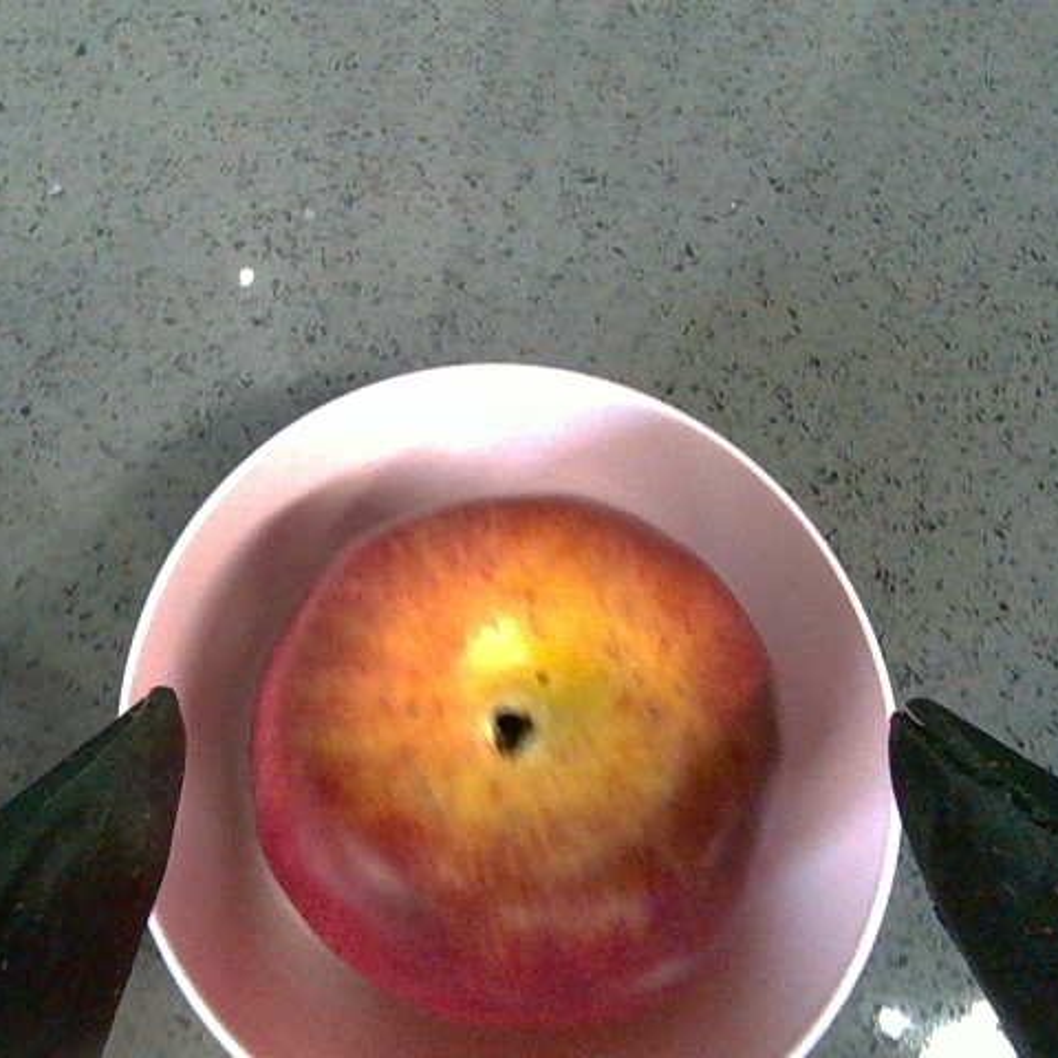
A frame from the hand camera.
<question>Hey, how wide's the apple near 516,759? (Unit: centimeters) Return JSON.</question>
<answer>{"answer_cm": 6.5}</answer>
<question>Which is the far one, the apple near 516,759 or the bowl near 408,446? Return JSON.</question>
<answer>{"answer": "bowl"}</answer>
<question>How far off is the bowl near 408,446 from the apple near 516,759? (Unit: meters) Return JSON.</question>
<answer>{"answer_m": 0.065}</answer>
